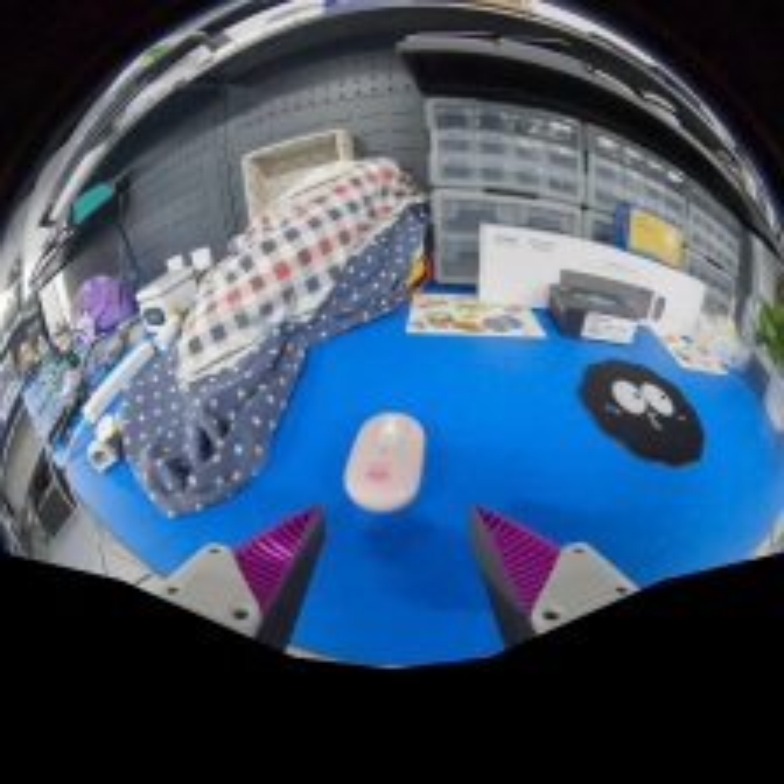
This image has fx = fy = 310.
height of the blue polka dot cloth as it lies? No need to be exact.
About 13 centimetres
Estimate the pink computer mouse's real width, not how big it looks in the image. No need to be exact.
About 5 centimetres
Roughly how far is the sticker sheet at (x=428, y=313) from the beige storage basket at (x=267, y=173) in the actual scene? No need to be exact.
About 57 centimetres
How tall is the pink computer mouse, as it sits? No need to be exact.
About 3 centimetres
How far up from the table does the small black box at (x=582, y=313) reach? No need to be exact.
About 5 centimetres
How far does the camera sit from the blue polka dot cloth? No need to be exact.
About 27 centimetres
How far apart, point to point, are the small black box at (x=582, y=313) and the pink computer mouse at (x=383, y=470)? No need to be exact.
About 38 centimetres
